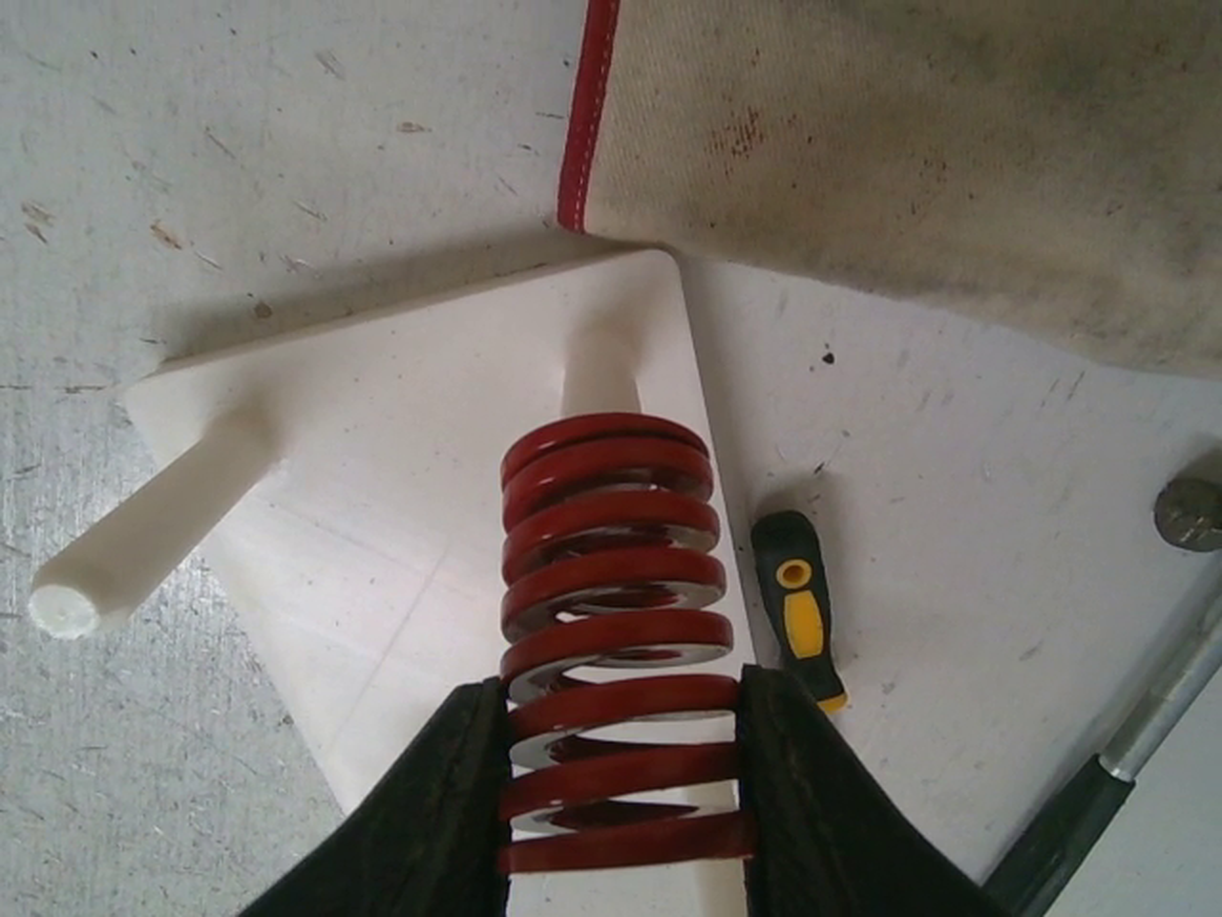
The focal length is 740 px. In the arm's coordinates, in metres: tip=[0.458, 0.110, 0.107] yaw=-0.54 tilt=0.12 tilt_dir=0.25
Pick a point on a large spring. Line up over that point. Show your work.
Large spring: at (608, 575)
Where the gripper would land: (612, 711)
Offset right in the picture ≈ -0.001 m
Offset up in the picture ≈ 0.018 m
Picture right, in the arm's axes = (cos(yaw), sin(yaw)) = (cos(-0.54), sin(-0.54)) = (0.858, -0.514)
Picture up, in the arm's axes = (-sin(yaw), cos(yaw)) = (0.514, 0.858)
Move = offset right × picture right + offset up × picture up = -0.001 × (0.858, -0.514) + 0.018 × (0.514, 0.858) = (0.008, 0.016) m
New position = tip + move = (0.458, 0.110) + (0.008, 0.016) = (0.466, 0.126) m
Length of the move = √(0.008² + 0.016²) = 0.018 m
Lined up before moving (within 0.02 m)? 0.018 < 0.02, so yes
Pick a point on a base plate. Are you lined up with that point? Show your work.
Base plate: at (384, 554)
Where the gripper would land: (612, 711)
Offset right in the picture ≈ -0.050 m
Offset up in the picture ≈ -0.023 m (measured parallel to the ground, though from here the point appears above the landing spot)
Picture right, in the arm's axes = (cos(yaw), sin(yaw)) = (cos(-0.54), sin(-0.54)) = (0.858, -0.514)
Picture up, in the arm's axes = (-sin(yaw), cos(yaw)) = (0.514, 0.858)
Move = offset right × picture right + offset up × picture up = -0.050 × (0.858, -0.514) + (-0.023) × (0.514, 0.858) = (-0.055, 0.006) m
New position = tip + move = (0.458, 0.110) + (-0.055, 0.006) = (0.403, 0.116) m
Length of the move = √((-0.055)² + 0.006²) = 0.055 m
Lined up (within 0.02 m)? 0.055 ≥ 0.02, so no
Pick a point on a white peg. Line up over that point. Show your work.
White peg: at (606, 373)
Where the gripper would land: (612, 711)
Offset right in the picture ≈ 0.004 m
Offset up in the picture ≈ 0.027 m
Picture right, in the arm's axes = (cos(yaw), sin(yaw)) = (cos(-0.54), sin(-0.54)) = (0.858, -0.514)
Picture up, in the arm's axes = (-sin(yaw), cos(yaw)) = (0.514, 0.858)
Move = offset right × picture right + offset up × picture up = 0.004 × (0.858, -0.514) + 0.027 × (0.514, 0.858) = (0.017, 0.021) m
New position = tip + move = (0.458, 0.110) + (0.017, 0.021) = (0.475, 0.131) m
Length of the move = √(0.017² + 0.021²) = 0.027 m
Lined up before moving (within 0.02 m)? 0.027 ≥ 0.02, so no
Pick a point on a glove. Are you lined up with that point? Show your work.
Glove: at (917, 134)
Where the gripper would land: (612, 711)
Offset right in the picture ≈ 0.063 m
Offset up in the picture ≈ 0.069 m
Picture right, in the arm's axes = (cos(yaw), sin(yaw)) = (cos(-0.54), sin(-0.54)) = (0.858, -0.514)
Picture up, in the arm's axes = (-sin(yaw), cos(yaw)) = (0.514, 0.858)
Move = offset right × picture right + offset up × picture up = 0.063 × (0.858, -0.514) + 0.069 × (0.514, 0.858) = (0.090, 0.027) m
New position = tip + move = (0.458, 0.110) + (0.090, 0.027) = (0.548, 0.137) m
Length of the move = √(0.090² + 0.027²) = 0.094 m
Lined up (within 0.02 m)? 0.094 ≥ 0.02, so no
